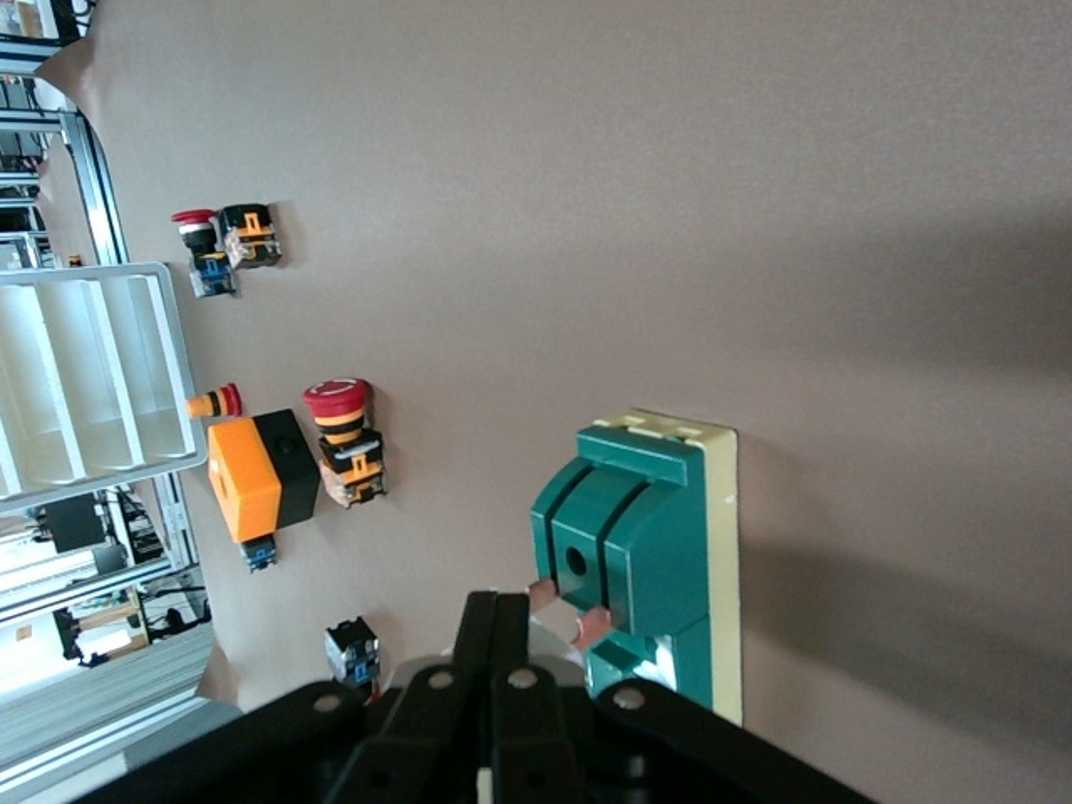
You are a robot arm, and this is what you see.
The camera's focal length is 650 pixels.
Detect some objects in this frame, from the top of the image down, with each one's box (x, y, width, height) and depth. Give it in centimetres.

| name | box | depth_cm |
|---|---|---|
| white plastic tray | [0, 263, 206, 250] | 83.6 |
| orange and black box | [208, 409, 112, 135] | 50.2 |
| teal plastic block | [531, 425, 181, 282] | 17.2 |

